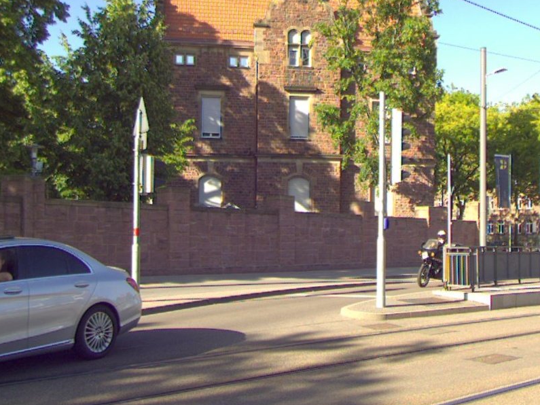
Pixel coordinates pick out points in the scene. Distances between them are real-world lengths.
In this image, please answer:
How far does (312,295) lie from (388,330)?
4.99 meters

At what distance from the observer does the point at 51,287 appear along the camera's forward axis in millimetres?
7568

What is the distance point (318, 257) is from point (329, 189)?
15303mm

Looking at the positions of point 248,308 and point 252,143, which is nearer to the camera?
point 248,308

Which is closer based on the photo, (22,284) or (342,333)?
(22,284)

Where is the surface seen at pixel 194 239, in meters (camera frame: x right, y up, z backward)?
(-2.44, -1.15, -21.67)

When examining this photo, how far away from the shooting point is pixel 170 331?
986 centimetres

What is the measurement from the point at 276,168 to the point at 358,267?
16411 millimetres

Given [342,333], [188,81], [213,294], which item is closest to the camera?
[342,333]

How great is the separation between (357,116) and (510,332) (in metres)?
32.6

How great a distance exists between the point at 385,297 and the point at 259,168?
27397mm

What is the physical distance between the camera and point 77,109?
2339 centimetres

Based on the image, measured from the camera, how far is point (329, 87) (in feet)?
134

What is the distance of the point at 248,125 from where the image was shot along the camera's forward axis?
40964mm

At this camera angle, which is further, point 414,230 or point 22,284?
point 414,230

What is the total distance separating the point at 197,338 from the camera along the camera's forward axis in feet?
30.3

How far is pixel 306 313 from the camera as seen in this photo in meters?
11.8

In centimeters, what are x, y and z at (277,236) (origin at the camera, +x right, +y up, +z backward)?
(27, -119, -2423)

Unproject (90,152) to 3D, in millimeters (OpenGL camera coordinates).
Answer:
(-6010, 1591, -22406)

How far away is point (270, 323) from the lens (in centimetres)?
1068

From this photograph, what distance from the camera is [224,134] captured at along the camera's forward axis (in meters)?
40.8

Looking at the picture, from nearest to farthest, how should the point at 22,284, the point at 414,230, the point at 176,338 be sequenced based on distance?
the point at 22,284 < the point at 176,338 < the point at 414,230

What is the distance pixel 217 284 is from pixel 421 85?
2259cm
